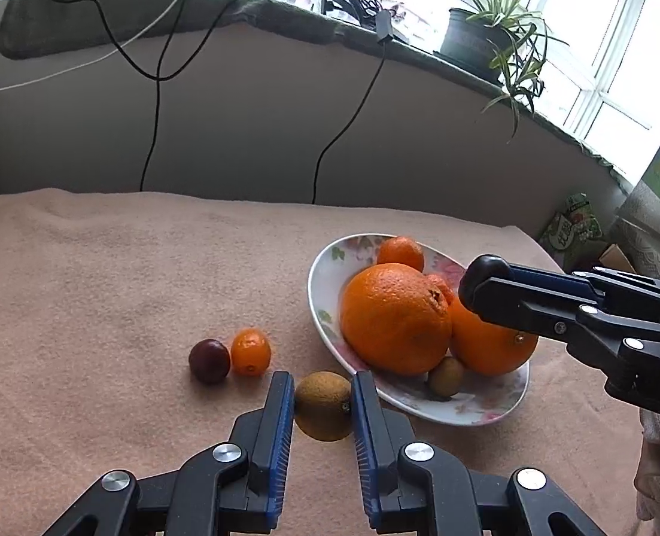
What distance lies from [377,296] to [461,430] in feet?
0.35

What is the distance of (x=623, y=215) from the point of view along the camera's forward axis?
3.103 ft

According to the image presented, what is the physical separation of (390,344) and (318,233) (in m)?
0.17

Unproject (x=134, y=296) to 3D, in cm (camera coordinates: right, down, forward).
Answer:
(-12.6, 1.7, 21.3)

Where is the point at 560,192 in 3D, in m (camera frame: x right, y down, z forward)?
(0.571, -0.193, 0.771)

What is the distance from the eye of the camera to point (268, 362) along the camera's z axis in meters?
0.20

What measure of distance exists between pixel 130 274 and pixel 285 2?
0.36 meters

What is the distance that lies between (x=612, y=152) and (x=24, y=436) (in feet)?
7.79

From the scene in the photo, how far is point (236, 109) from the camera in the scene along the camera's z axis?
407mm

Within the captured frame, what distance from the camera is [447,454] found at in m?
0.07

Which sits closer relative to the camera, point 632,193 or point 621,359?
point 621,359

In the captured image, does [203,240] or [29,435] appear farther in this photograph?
[203,240]

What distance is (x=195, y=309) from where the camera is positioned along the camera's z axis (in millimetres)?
226

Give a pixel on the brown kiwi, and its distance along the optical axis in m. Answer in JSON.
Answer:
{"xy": [323, 405], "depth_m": 0.113}

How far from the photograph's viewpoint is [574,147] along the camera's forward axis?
681mm

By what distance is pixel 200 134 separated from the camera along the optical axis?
0.41 m

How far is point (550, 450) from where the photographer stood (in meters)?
0.21

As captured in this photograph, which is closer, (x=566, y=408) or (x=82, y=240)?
(x=82, y=240)
